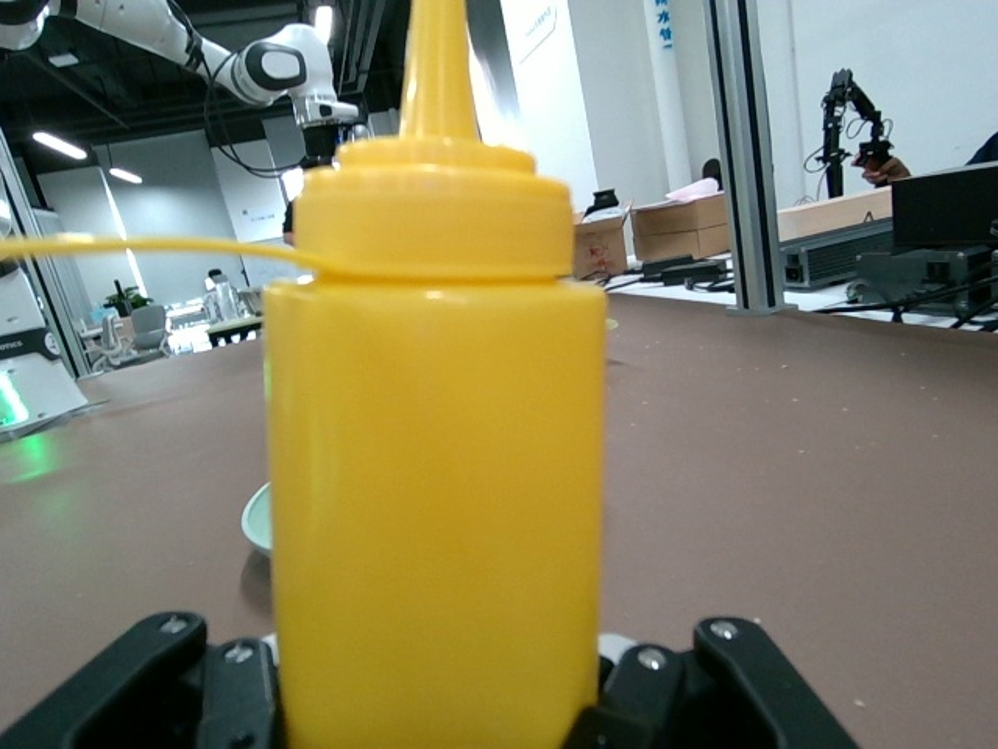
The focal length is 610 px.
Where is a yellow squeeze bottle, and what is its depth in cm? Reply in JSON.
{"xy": [434, 365], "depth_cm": 7.5}
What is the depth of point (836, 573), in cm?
23.2
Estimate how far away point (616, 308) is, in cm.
94.0
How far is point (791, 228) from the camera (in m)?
1.068
